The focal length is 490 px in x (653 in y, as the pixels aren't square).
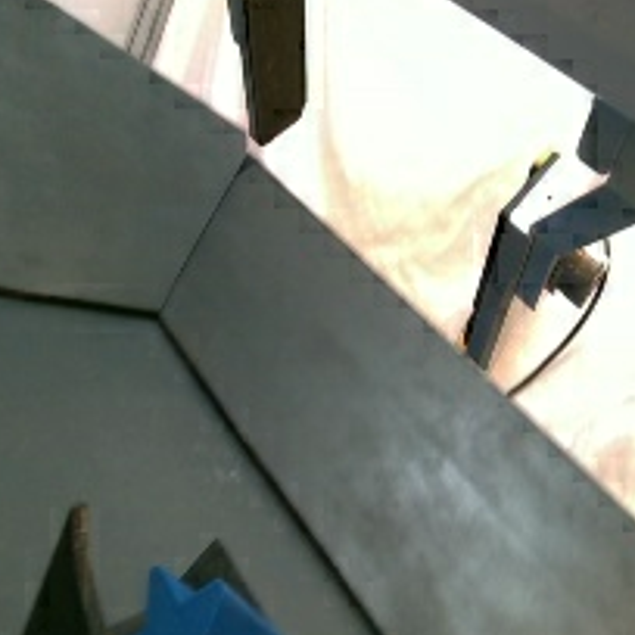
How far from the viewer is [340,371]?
1.539 ft

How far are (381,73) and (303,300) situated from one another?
0.932 feet

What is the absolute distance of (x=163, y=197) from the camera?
1.753 ft

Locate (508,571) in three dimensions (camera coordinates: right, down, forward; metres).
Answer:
(0.148, 0.147, 0.370)

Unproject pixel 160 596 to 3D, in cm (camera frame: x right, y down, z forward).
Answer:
(-5.5, 7.3, 17.3)

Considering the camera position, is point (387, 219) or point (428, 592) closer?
point (428, 592)

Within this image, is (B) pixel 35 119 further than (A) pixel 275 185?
No

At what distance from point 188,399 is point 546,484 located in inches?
12.56

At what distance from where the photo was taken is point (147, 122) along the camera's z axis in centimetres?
52.5

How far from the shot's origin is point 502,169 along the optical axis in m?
0.555

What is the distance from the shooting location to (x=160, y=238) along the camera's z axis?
1.730 ft

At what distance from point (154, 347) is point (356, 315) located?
0.202 meters

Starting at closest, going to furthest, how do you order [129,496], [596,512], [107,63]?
[129,496] → [596,512] → [107,63]

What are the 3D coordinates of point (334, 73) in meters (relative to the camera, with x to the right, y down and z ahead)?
(0.025, -0.259, 0.685)

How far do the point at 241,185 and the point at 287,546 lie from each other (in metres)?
0.362

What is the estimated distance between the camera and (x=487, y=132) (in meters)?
0.566

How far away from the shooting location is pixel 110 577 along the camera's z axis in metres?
0.275

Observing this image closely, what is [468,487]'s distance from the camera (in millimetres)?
405

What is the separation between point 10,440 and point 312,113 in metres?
0.515

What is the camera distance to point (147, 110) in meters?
0.527

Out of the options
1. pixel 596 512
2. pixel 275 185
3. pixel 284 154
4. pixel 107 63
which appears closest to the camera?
pixel 596 512

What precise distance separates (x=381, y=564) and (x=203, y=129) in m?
0.427

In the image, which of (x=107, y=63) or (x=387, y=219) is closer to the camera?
(x=107, y=63)
